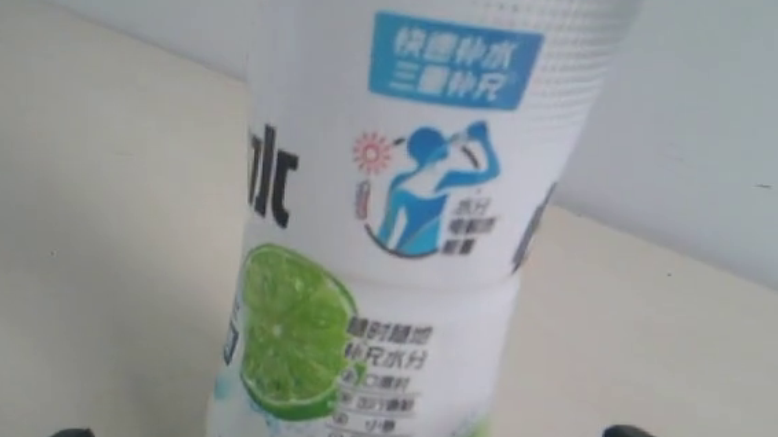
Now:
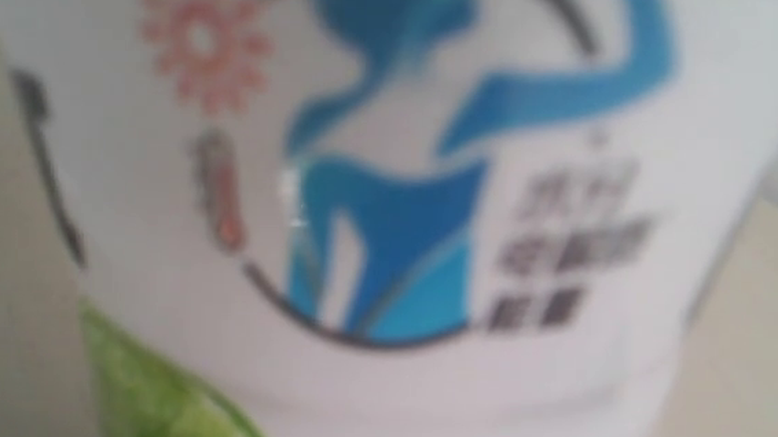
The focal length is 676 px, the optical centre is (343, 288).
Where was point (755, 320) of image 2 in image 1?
[559, 280]
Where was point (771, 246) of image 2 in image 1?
[565, 231]
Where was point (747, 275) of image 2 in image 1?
[549, 252]
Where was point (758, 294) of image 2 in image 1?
[559, 263]
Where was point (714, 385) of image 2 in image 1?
[534, 324]
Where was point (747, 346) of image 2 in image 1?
[555, 297]
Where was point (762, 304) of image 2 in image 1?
[562, 269]
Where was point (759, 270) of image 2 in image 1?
[558, 247]
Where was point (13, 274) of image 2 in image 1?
out of view
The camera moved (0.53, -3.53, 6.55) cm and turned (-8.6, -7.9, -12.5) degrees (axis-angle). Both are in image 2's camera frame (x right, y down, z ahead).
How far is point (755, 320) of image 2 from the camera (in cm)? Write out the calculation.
In image 1: (559, 280)
Lens distortion: small
Without the rotation = (559, 280) rotated by (8.6, 7.9, 12.5) degrees = (677, 236)
Shift in y = 236 - 320 = -84 px
Pixels from centre = 236 - 288 = -52 px
Depth = (focal length × move down - pixels from centre × move ahead) / shift = (676 × (-3.53) - (-52) × 6.55) / (-84) = (-2386.28 - (-340.6)) / (-84) = -2045.68 / (-84) = 24.4 cm
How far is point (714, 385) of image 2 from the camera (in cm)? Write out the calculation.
In image 1: (534, 324)
Lens distortion: small
Without the rotation = (534, 324) rotated by (8.6, 7.9, 12.5) degrees = (637, 275)
Shift in y = 275 - 385 = -110 px
Pixels from centre = 275 - 288 = -13 px
Depth = (focal length × move down - pixels from centre × move ahead) / shift = (676 × (-3.53) - (-13) × 6.55) / (-110) = (-2386.28 - (-85.15)) / (-110) = -2301.13 / (-110) = 20.9 cm
